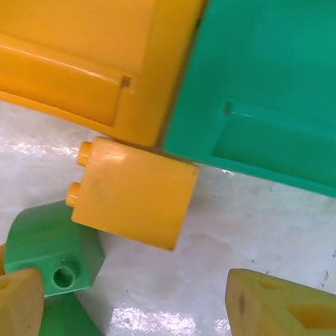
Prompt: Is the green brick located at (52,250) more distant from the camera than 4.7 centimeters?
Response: yes

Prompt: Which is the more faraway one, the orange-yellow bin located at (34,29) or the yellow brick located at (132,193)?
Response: orange-yellow bin

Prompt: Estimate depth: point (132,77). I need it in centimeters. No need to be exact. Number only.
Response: 9

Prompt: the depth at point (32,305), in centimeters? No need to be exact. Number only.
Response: 8

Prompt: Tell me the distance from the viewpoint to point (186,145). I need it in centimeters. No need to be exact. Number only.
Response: 10

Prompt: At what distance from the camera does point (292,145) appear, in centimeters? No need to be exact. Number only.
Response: 10

